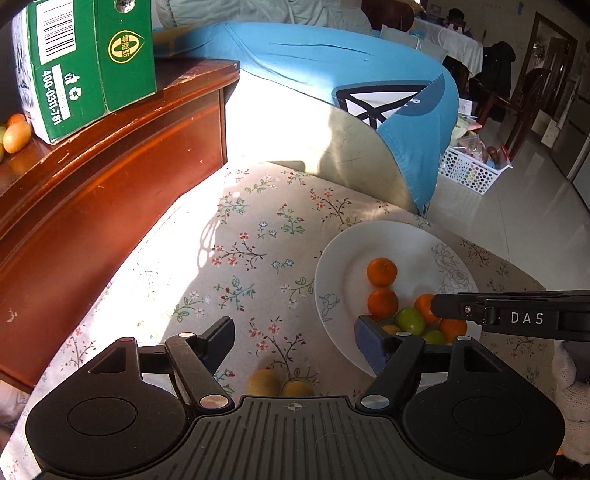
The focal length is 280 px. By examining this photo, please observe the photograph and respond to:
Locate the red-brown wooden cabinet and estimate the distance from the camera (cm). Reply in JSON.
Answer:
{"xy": [111, 177], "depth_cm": 22.4}

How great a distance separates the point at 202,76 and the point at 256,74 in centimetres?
8.9

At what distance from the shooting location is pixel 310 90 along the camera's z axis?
0.303 metres

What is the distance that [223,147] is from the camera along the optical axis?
402mm

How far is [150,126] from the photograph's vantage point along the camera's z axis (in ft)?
0.793

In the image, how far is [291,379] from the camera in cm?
22.7

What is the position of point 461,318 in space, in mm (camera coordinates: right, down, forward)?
(119, 45, 168)

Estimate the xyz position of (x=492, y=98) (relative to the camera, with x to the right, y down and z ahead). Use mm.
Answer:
(1312, -1044, 1264)

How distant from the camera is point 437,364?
0.080 metres

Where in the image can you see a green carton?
(85, 63)

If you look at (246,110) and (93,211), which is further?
(246,110)

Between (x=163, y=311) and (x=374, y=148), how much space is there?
0.315 meters

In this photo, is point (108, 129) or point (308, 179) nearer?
point (108, 129)

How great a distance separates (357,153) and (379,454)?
0.356 meters

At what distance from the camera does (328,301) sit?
264mm

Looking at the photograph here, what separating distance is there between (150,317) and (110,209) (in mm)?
121

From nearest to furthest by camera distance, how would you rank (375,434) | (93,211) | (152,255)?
(375,434), (93,211), (152,255)

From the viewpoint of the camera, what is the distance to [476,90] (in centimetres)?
151.4

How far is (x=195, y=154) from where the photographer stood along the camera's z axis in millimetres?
342
